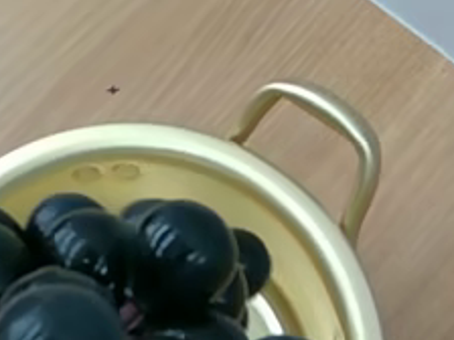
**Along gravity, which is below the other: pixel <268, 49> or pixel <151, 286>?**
It's pixel <268, 49>.

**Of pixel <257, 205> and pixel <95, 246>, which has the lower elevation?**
Pixel <257, 205> is lower.

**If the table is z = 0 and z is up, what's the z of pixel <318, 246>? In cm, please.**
Its height is 7.2 centimetres.

